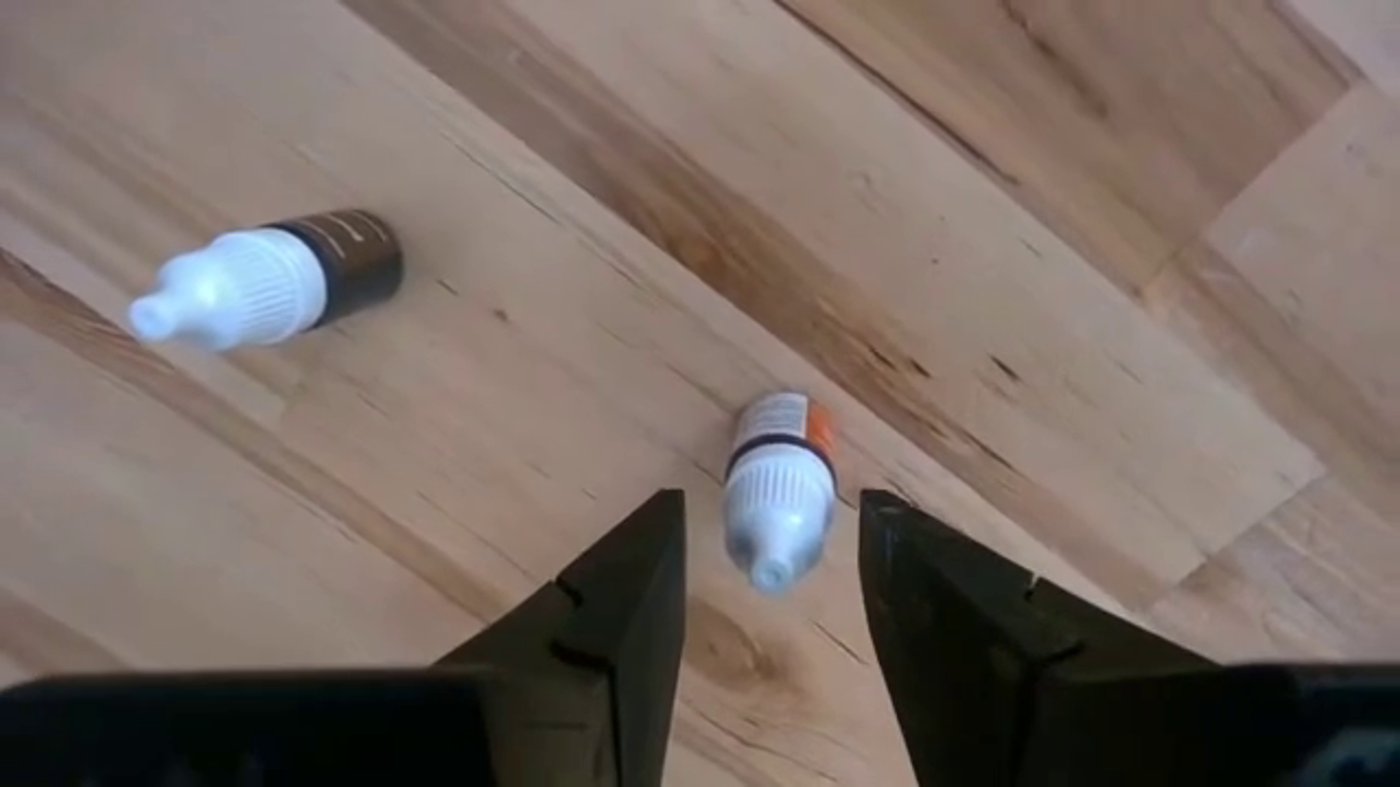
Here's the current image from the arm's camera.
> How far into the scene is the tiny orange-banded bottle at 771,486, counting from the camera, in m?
Around 0.106m.
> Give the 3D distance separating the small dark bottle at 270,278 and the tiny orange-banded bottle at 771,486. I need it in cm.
The distance is about 8.2cm.
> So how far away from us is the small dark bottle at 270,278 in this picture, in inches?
Roughly 4.2in.
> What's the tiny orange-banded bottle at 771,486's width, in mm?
It's about 18mm across.
